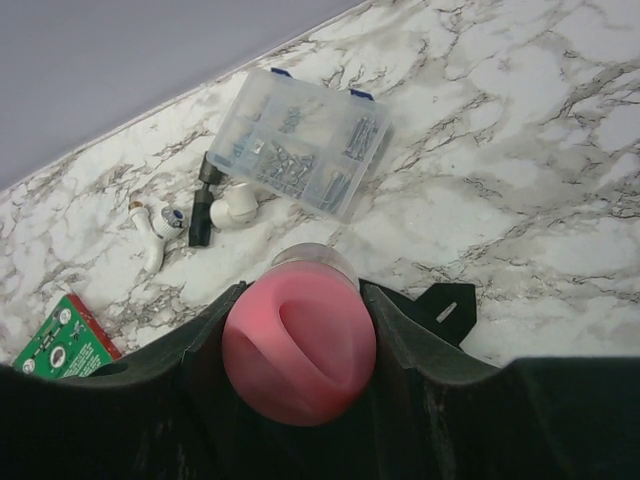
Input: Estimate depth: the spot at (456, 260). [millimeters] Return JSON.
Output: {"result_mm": 395}
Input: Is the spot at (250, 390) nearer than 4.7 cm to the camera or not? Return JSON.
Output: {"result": false}
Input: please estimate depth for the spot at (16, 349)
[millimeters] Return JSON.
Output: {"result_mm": 616}
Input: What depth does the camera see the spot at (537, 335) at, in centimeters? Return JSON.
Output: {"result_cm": 35.5}
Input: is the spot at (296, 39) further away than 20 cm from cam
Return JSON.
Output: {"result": true}
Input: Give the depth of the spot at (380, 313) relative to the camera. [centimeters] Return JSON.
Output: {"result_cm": 11.3}
